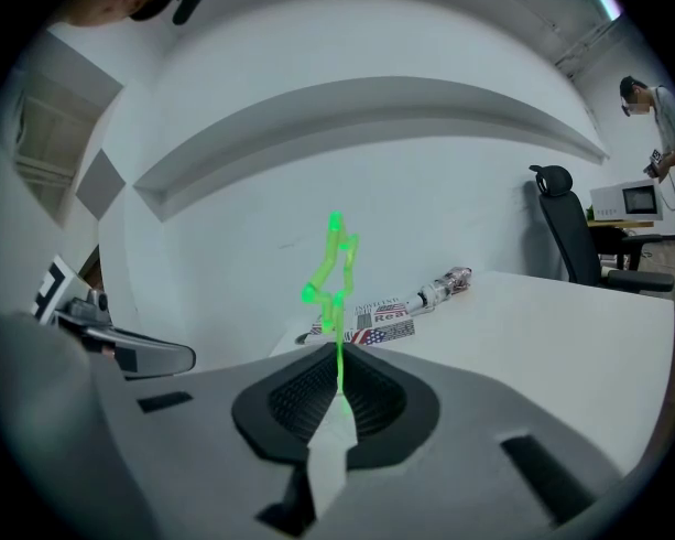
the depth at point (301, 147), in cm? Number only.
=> 50.7
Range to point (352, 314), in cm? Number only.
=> 47.8
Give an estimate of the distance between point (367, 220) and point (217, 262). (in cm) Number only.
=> 56.8
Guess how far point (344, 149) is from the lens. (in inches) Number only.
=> 20.0
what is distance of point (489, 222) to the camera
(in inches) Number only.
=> 20.6
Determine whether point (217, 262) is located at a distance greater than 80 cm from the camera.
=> Nope.
